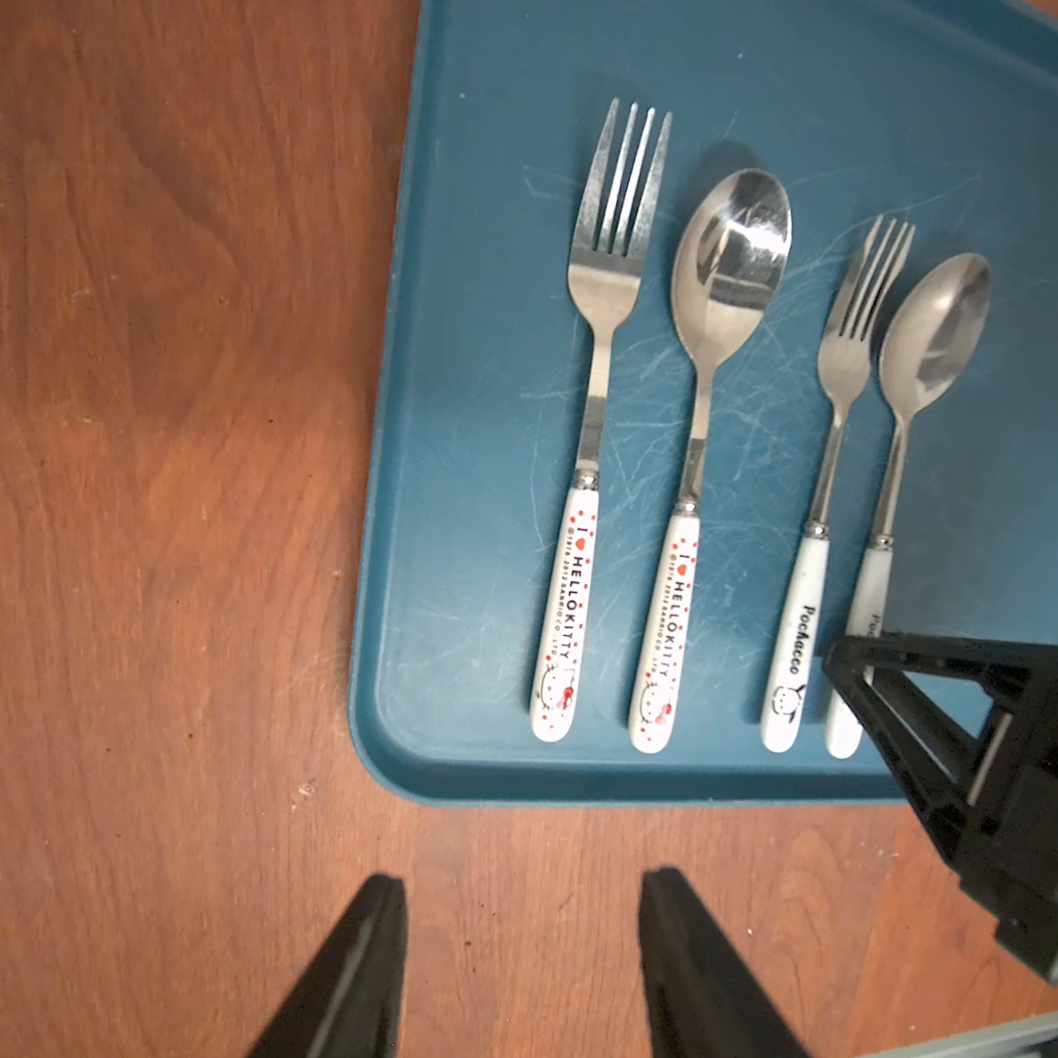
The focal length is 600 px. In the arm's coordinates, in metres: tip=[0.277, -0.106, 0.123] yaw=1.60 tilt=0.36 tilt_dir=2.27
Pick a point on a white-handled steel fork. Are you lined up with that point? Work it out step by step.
White-handled steel fork: pixel (615, 216)
Going straight down, the gripper lands at: (440, 620)
Error right in the image ~ 0.056 m
Error up in the image ~ 0.115 m
Image right, in the arm's axes = (cos(yaw), sin(yaw)) = (cos(1.60), sin(1.60)) = (-0.029, 1.000)
Image up, in the arm's axes = (-sin(yaw), cos(yaw)) = (-1.000, -0.029)
Move = error right * image right + error up * image up = 0.056 * (-0.029, 1.000) + 0.115 * (-1.000, -0.029) = (-0.117, 0.053) m
Goal = tip + move = (0.277, -0.106) + (-0.117, 0.053) = (0.160, -0.053) m
Length of the move = sqrt((-0.117)**2 + 0.053**2) = 0.128 m
Lined up (within 0.02 m)? 0.128 >= 0.02, so no
